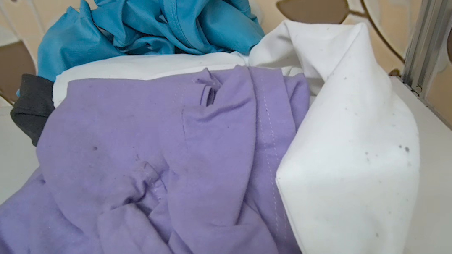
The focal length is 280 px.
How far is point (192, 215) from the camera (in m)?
0.15
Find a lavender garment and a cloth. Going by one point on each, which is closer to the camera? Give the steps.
Lavender garment: pixel (144, 224), depth ≈ 15.4 cm
Cloth: pixel (32, 110), depth ≈ 26.5 cm
Compare the depths: 15.4 < 26.5
Closer: lavender garment
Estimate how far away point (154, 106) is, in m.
0.20
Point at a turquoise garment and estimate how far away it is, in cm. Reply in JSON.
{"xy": [172, 5], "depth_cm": 28.7}
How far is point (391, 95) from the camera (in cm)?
15.9
